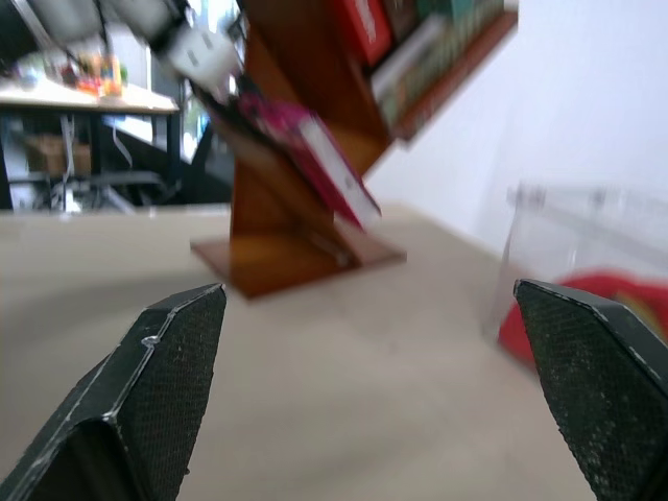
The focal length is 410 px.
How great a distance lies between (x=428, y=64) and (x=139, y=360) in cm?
49.7

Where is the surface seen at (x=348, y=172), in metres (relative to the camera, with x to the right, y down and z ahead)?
(0.023, -0.080, 0.432)

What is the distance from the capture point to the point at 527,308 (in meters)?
0.095

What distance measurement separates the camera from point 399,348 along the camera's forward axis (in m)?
0.434

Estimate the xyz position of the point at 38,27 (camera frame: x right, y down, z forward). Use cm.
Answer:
(-23.9, -18.3, 33.9)

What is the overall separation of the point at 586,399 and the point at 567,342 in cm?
1.1

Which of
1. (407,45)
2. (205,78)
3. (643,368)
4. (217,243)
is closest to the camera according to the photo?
(643,368)

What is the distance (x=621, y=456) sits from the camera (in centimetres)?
6.5

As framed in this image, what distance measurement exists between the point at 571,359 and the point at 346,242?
508 mm

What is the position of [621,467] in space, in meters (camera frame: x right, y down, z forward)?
(0.047, 0.035, 0.065)

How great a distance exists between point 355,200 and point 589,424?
0.389m

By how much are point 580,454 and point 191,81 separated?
0.423 m

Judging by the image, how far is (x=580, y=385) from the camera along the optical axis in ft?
0.244

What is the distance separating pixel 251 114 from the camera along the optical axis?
0.437 m

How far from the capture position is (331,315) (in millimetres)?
473

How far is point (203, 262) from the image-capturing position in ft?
1.805

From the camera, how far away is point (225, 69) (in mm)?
401

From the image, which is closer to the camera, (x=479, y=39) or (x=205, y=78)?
(x=205, y=78)

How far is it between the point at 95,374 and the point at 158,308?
0.018 metres

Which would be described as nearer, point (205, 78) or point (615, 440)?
point (615, 440)

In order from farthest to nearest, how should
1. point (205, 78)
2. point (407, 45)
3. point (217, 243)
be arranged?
point (217, 243)
point (407, 45)
point (205, 78)

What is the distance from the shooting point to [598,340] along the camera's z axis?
2.75 inches

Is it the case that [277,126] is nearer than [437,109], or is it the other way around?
[277,126]
